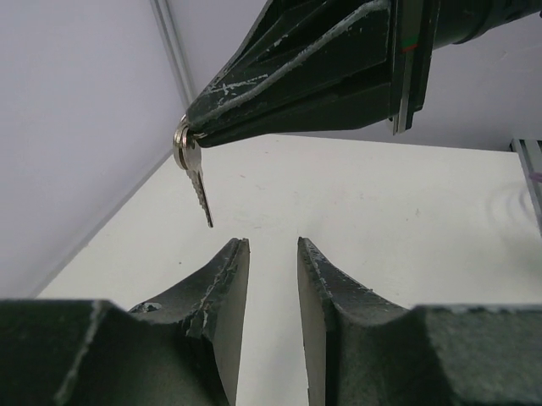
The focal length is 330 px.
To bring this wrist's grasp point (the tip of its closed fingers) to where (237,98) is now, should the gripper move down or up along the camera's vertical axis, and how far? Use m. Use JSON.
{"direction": "up", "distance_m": 0.057}

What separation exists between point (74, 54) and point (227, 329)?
24.66 inches

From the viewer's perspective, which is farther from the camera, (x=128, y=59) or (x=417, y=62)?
(x=128, y=59)

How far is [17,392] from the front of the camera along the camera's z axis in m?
0.03

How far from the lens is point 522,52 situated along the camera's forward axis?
55.0cm

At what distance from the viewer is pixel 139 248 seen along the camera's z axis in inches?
22.02

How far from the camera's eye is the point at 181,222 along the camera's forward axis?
592 mm

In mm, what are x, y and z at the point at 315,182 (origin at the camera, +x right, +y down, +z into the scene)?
(83, -45, 625)

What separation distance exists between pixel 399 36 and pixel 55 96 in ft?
1.91

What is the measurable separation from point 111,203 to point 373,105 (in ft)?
2.11

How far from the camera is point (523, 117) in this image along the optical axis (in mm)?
612

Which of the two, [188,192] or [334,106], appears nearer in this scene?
[334,106]

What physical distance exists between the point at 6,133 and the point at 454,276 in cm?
65.7

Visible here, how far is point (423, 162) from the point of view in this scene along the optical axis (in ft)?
2.05

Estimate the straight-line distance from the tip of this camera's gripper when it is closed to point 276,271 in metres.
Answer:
0.34

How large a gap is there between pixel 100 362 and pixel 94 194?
67.4cm

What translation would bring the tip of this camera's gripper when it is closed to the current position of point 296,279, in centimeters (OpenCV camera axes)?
(3.6, 8.6, 32.2)

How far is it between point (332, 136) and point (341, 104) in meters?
0.63

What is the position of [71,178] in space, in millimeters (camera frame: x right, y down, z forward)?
(-350, -48, 577)

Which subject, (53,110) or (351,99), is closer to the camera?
(351,99)

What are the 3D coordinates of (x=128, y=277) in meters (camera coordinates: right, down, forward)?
(-0.222, 0.111, 0.514)

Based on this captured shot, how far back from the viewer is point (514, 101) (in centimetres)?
60.0

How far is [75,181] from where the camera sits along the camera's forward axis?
58.5cm

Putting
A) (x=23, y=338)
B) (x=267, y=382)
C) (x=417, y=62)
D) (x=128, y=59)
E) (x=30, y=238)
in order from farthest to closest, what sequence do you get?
(x=128, y=59) → (x=30, y=238) → (x=267, y=382) → (x=417, y=62) → (x=23, y=338)

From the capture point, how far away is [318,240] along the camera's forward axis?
0.52m

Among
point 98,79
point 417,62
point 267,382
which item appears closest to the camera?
point 417,62

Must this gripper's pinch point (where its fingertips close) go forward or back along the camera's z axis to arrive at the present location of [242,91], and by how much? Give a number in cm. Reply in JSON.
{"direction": "back", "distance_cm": 2.5}
